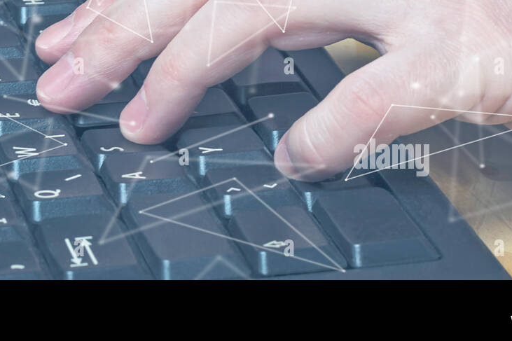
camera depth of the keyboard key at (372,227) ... 260 millimeters
